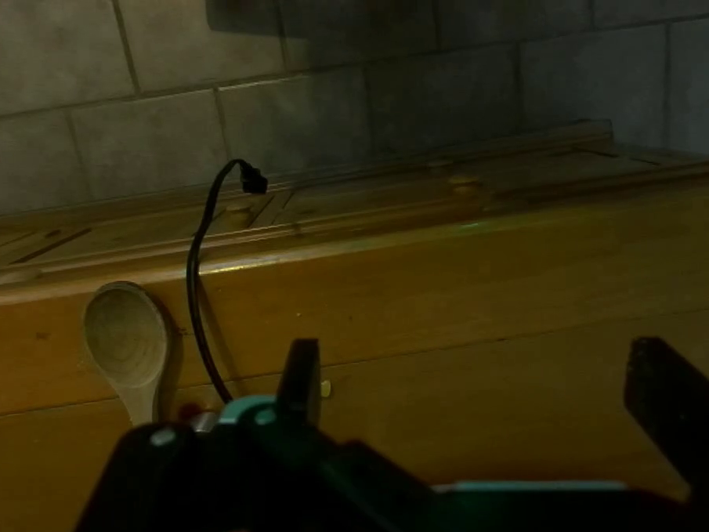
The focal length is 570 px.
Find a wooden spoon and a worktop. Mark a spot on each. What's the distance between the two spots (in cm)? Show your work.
Wooden spoon: at (126, 338), depth ≈ 39.0 cm
Worktop: at (490, 291), depth ≈ 39.5 cm
Gap across the image ≈ 25.0 cm
Depth gap = 39.5 − 39.0 = 0.5 cm
Distance = √(gap across the image² + depth gap²) = √(25.0² + 0.5²) = 25.0 cm
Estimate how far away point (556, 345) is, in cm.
40.9
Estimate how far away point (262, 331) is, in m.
0.397
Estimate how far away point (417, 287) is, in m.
0.392
